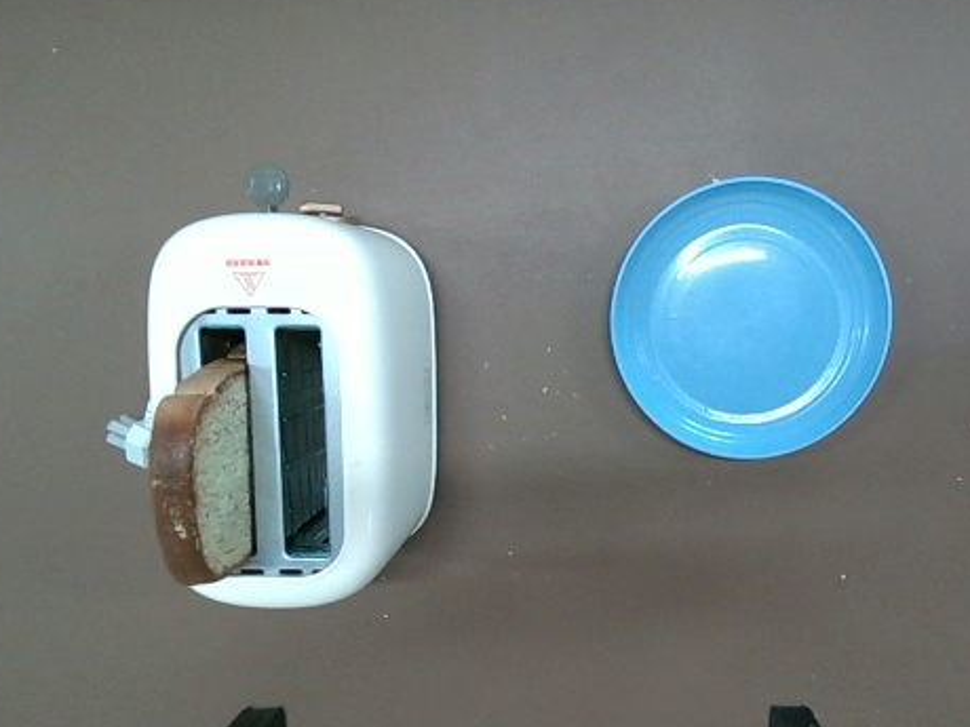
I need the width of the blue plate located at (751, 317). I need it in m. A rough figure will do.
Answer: Close to 0.20 m.
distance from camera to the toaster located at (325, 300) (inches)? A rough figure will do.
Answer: It's about 17 in away.
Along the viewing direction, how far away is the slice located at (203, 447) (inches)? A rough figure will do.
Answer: Looks like 15 in.
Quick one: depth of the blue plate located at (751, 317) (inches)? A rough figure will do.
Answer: Roughly 23 in.
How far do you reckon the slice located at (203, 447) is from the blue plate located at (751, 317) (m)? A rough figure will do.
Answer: roughly 0.37 m
